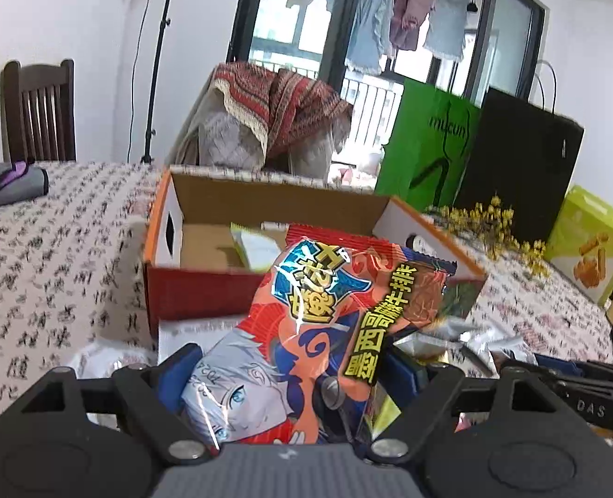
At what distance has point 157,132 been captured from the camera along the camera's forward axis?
1.58 metres

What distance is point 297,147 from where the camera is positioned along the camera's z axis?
1271mm

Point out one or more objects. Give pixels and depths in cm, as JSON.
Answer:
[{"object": "cardboard box", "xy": [209, 288], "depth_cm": 23.8}]

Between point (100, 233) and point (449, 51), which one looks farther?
point (449, 51)

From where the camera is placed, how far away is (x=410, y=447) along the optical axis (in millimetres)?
59

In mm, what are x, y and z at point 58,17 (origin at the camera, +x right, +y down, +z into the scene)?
(-736, -721, 675)

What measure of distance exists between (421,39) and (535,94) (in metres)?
1.30

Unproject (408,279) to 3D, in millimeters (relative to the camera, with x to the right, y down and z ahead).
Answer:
(46, 13, 151)

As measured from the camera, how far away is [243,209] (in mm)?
455

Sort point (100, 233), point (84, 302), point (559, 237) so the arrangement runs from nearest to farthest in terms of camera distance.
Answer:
point (84, 302)
point (100, 233)
point (559, 237)

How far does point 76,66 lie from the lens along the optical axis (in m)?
0.94

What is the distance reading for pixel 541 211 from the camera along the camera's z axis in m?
0.66

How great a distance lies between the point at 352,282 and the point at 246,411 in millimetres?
71

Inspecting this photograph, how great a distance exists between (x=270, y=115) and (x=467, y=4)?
278.4 centimetres

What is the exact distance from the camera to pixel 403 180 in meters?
0.68

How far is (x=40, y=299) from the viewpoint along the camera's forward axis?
0.24 meters

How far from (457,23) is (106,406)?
3.50 m
